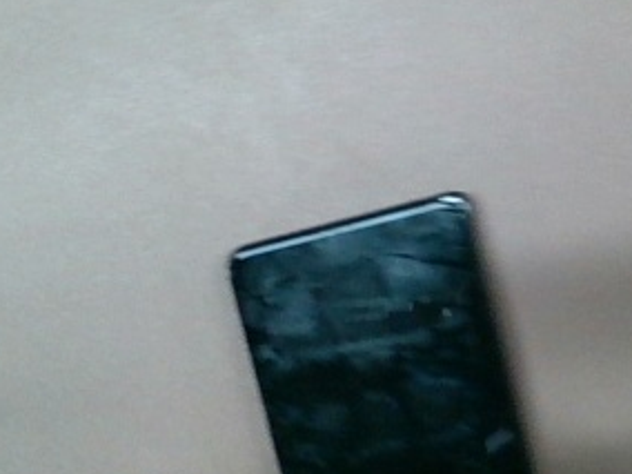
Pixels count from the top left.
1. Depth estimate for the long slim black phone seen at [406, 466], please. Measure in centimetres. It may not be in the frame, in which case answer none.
25.1
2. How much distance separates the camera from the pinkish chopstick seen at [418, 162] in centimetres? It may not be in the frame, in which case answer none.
none
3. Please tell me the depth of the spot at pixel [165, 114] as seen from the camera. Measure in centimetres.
26.3
